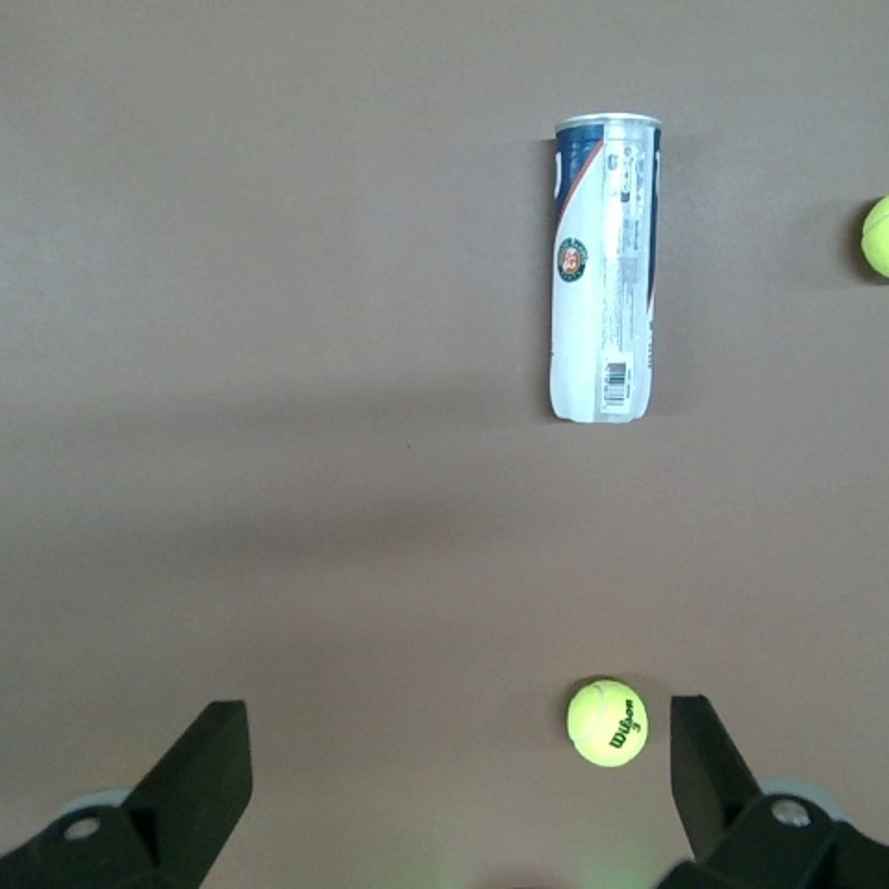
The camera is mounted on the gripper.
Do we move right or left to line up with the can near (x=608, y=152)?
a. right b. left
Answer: a
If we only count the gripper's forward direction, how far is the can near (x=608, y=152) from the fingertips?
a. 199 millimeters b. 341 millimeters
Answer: b
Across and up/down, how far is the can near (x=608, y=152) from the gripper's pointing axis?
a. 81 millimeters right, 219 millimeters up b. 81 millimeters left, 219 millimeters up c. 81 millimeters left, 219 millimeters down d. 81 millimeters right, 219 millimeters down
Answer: a
